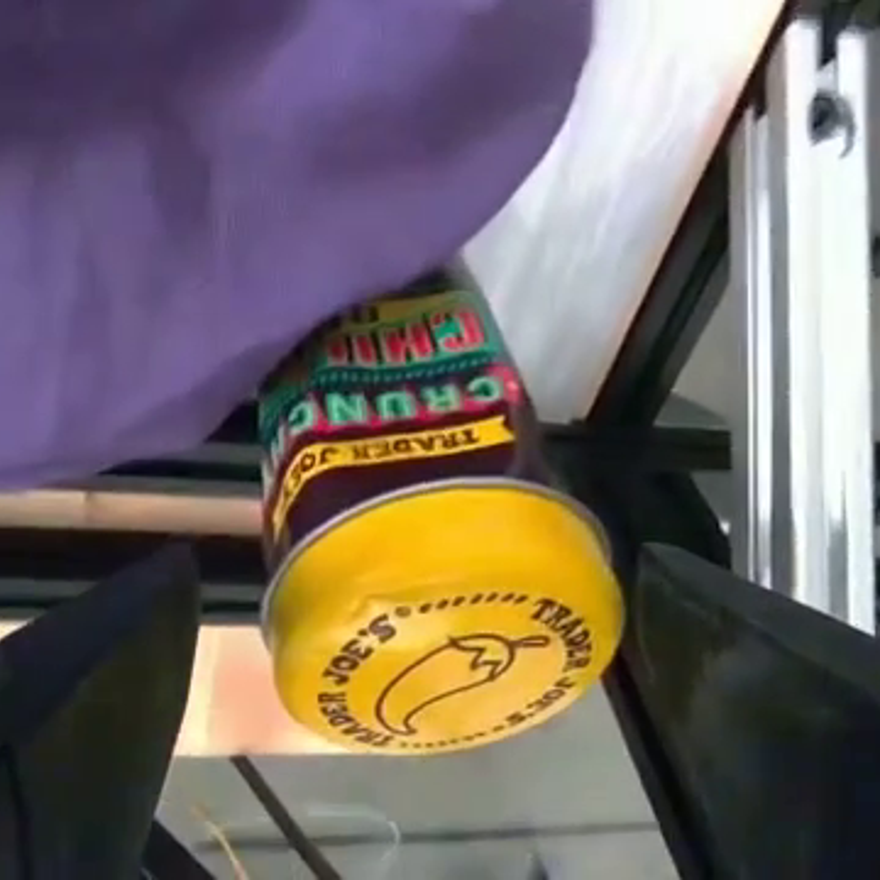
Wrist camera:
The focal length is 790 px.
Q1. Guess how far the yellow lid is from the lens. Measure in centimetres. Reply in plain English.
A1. The yellow lid sits about 11.6 cm away.

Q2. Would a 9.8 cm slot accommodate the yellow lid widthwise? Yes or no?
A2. yes

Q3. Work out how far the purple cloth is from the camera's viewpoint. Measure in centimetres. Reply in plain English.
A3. Depth: 11.1 cm.

